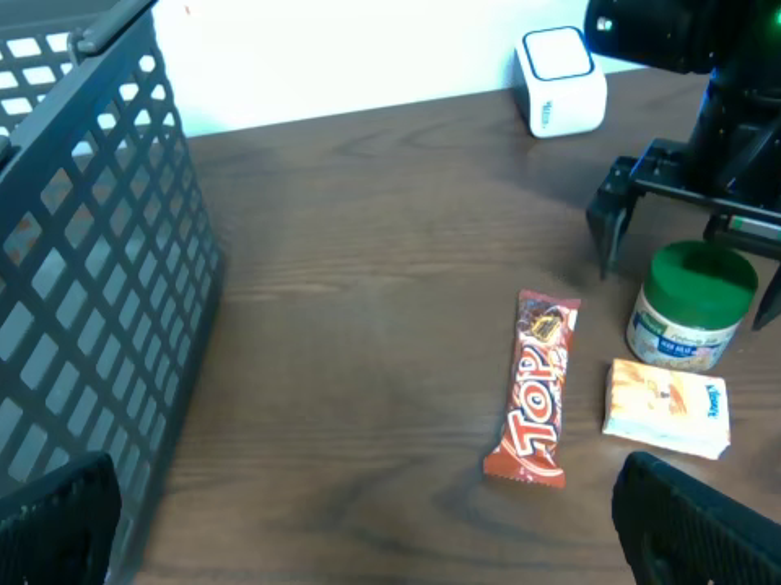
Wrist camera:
Q1. If someone pokes the right side of the red TOP candy bar from the camera's perspective, does it slide farther or closer with respect to the green lid?
A1. farther

Q2. After a horizontal flip of the picture, would the green lid sit further to the left or right than the red TOP candy bar?
A2. left

Q3. If pixel rows were numbered from the bottom of the photo upward, which of the green lid or the red TOP candy bar would sit on a higher-numbered row?
A3. the green lid

